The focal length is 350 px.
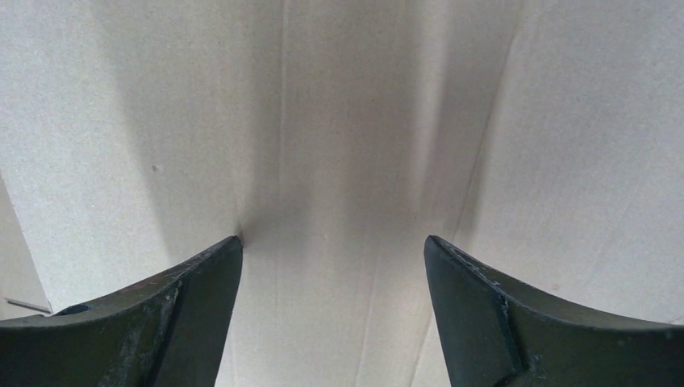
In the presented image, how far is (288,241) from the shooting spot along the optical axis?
15.7 cm

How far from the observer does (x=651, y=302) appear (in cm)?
14.5

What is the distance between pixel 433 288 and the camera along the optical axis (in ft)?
0.453

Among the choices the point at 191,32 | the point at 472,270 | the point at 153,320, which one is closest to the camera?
the point at 153,320

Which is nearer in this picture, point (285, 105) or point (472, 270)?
point (472, 270)

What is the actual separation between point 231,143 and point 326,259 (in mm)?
65

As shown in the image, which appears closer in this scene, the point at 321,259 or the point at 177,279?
the point at 177,279

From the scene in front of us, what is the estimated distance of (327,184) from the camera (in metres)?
0.143

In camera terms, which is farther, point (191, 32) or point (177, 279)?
point (191, 32)

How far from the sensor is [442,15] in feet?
0.372

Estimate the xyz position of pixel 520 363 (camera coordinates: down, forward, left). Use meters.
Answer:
(0.035, 0.073, -0.038)

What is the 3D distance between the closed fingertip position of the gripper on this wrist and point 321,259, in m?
0.014

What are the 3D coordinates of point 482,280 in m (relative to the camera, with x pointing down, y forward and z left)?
(0.023, 0.095, -0.038)

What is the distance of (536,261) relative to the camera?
0.475ft

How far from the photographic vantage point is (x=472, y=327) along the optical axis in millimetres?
98

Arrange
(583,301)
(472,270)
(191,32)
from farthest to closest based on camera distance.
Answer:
(583,301), (191,32), (472,270)

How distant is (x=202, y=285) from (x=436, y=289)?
0.274 ft

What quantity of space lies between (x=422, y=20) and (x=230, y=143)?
0.086 meters

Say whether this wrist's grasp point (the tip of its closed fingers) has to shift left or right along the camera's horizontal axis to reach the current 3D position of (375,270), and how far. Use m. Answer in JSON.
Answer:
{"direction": "right", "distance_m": 0.019}

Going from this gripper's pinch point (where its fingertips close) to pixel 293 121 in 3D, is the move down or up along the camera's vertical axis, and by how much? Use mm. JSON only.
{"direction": "up", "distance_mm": 49}

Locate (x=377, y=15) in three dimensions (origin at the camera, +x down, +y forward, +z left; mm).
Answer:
(-60, 115, -12)

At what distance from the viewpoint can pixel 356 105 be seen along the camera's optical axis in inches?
5.04

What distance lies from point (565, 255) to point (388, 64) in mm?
105

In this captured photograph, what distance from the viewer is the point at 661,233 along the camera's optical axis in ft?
0.436

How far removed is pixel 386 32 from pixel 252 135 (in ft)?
0.209

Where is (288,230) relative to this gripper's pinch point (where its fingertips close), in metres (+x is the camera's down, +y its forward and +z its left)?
(-0.005, 0.006, 0.020)

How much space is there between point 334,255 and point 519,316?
93 millimetres
